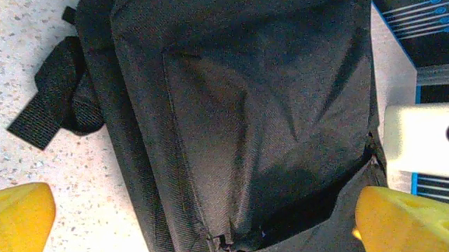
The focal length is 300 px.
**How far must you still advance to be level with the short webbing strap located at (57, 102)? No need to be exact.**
Approximately 0.10 m

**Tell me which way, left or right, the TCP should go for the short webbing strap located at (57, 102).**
Left

